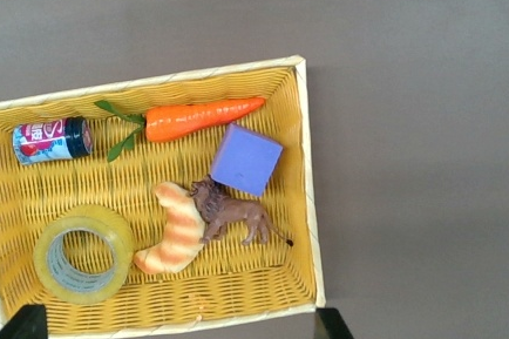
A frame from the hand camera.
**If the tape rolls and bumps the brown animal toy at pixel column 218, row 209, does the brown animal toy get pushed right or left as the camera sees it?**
right

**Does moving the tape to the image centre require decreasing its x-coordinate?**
no

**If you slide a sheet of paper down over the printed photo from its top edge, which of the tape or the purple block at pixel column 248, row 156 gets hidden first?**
the purple block

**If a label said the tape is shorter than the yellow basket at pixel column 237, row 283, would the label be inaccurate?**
no

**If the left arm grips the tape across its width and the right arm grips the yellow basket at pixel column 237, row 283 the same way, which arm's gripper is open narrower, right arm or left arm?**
left arm

